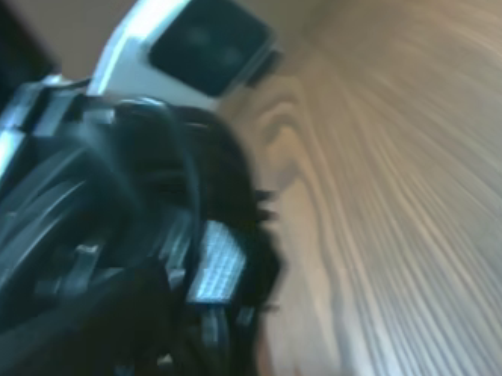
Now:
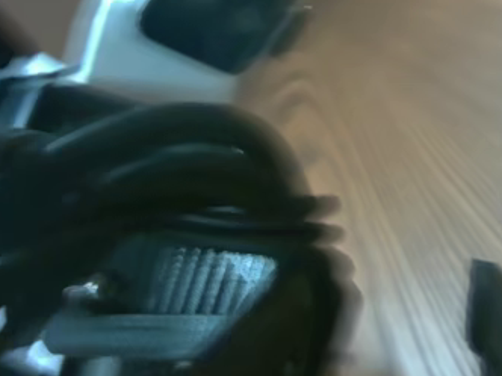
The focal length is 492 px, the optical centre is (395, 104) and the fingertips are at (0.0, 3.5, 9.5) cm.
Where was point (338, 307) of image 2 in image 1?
[277, 273]
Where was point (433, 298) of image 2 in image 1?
[386, 310]
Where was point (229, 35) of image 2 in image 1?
[215, 67]
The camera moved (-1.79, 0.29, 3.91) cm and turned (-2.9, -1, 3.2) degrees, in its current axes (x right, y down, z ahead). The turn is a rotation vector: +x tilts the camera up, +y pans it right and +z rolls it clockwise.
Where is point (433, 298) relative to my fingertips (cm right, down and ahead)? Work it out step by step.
Match in image 1: (386, 310)
Lens distortion: small
With the camera's turn undone = (386, 310) rotated by (2.9, 1, -3.2) degrees = (405, 281)
Shift in x = 405 - 433 = -28 px
Pixels from centre = 405 - 395 = 10 px
Depth = (focal length * move right - pixels from centre * move ahead) / shift = (492 * (-1.79) - 10 * 3.91) / (-28) = (-880.68 - 39.1) / (-28) = -919.78 / (-28) = 32.8 cm
Right of the camera = (x - centre x) * depth / focal length = (433 - 395) * 32.8 / 492 = 2.5 cm
Down from the camera = (y - centre y) * depth / focal length = (298 - 104) * 32.8 / 492 = 12.9 cm
From the fingertips = (right, down, depth) - fingertips = (2.5, 12.9, 32.8) - (0.0, 3.5, 9.5) = (2.5, 9.4, 23.3) cm
Is that point where the fingertips would close? no
